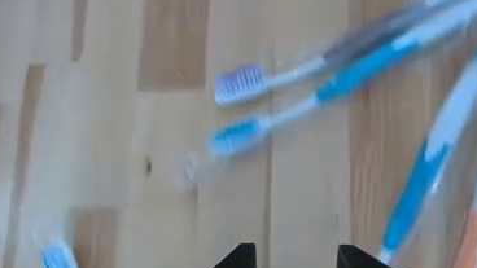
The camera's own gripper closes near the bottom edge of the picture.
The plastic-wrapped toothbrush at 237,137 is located 136 millimeters from the end effector's fingertips.
